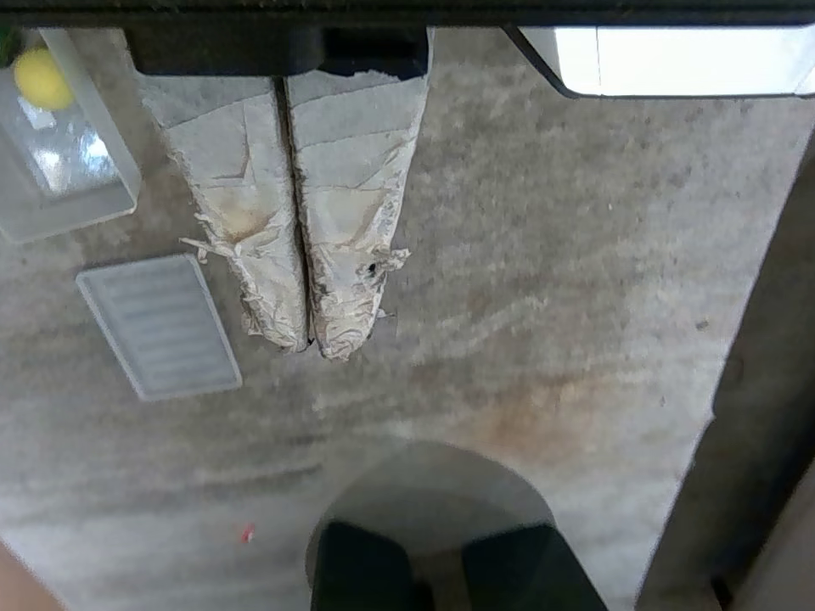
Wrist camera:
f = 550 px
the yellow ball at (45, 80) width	5.4cm
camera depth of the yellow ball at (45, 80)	60.4cm
